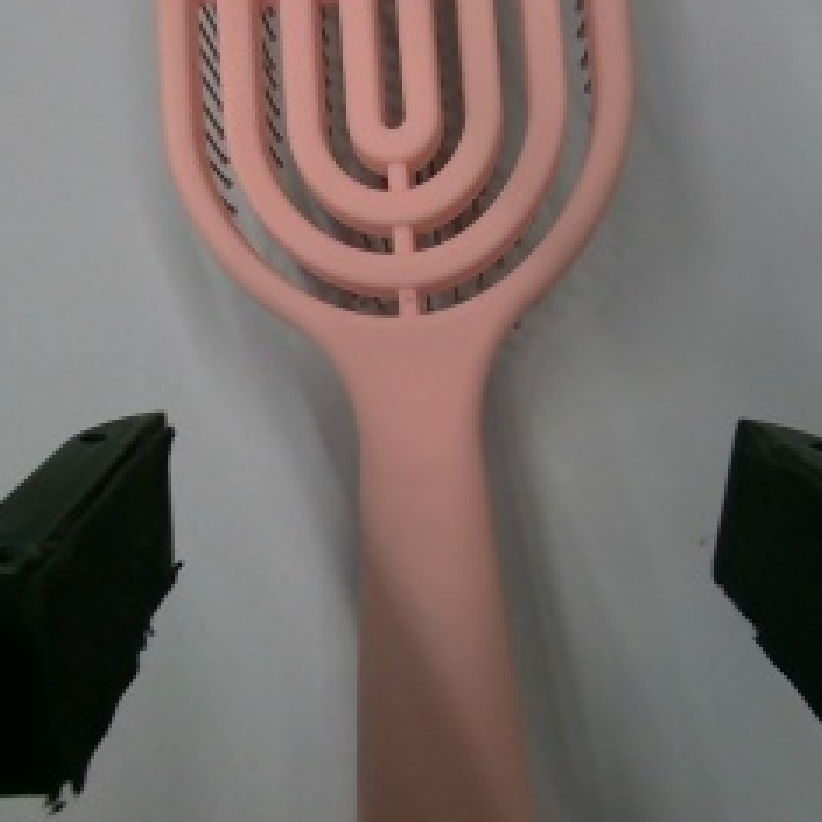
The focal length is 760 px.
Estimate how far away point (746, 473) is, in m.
0.088
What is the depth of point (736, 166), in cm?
14.6
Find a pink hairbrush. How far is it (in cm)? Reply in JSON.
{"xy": [369, 201], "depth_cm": 9.4}
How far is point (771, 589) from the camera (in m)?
0.085
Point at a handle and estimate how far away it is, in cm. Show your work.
Position in the image: (445, 774)
Opposite edges: (361, 586), (498, 581)
Apparent size = sqrt((498 - 361)^2 + (586 - 581)^2) = 137 px
Physical size ≈ 1.6 cm
Distance from the camera = focal length * physical size / apparent size = 760 * 1.6 / 137 = 8.9 cm
